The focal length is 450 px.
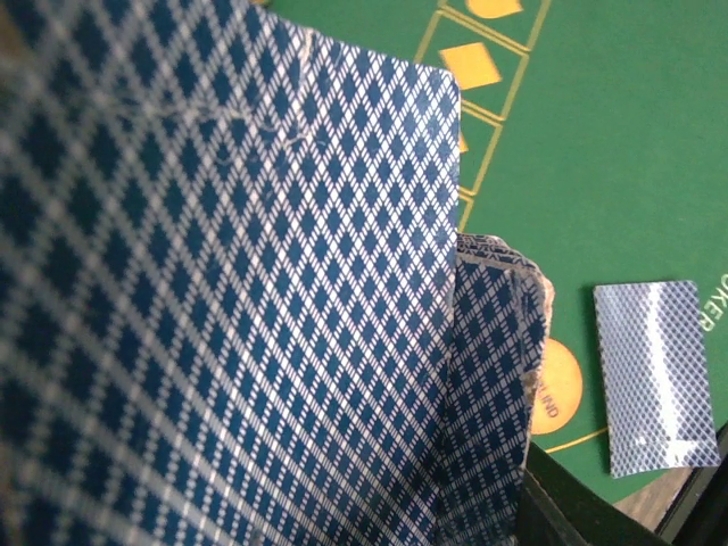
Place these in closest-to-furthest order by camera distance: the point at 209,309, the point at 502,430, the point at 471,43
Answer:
the point at 209,309 → the point at 502,430 → the point at 471,43

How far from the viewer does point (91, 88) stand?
35 millimetres

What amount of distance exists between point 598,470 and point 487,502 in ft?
0.66

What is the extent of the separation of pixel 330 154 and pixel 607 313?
0.22 m

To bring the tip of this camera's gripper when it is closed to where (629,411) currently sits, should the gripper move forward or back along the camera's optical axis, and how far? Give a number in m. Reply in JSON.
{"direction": "forward", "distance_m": 0.133}

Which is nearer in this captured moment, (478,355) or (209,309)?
(209,309)

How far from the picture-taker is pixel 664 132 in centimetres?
25.5

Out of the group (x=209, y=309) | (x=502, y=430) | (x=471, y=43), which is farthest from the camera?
(x=471, y=43)

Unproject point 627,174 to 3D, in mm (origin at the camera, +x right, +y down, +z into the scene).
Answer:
(145, -58, 248)

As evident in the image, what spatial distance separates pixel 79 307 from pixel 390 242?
0.04 metres

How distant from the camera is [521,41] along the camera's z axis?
246mm

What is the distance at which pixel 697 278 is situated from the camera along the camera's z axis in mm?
249

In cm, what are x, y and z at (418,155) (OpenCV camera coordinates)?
(0.7, -1.6, 6.0)

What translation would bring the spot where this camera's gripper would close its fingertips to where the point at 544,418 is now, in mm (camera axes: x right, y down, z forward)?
(88, 36, 128)

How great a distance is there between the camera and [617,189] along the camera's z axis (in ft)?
0.81

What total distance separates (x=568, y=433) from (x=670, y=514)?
0.08 m

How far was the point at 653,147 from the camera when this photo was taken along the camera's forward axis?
0.828ft

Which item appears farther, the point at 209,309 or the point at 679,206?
the point at 679,206

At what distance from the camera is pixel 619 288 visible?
233 millimetres

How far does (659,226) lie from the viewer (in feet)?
0.81

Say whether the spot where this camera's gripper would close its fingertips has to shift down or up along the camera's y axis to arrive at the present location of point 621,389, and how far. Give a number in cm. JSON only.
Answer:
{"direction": "down", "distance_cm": 2.3}

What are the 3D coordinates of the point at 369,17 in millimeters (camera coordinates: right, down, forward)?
(0, -136, 232)

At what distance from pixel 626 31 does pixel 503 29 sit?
77 millimetres

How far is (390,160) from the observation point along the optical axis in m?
0.06

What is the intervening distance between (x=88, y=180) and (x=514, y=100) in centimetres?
24.6

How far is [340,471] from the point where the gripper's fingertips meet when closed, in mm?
38

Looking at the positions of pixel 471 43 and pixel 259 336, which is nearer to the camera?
pixel 259 336
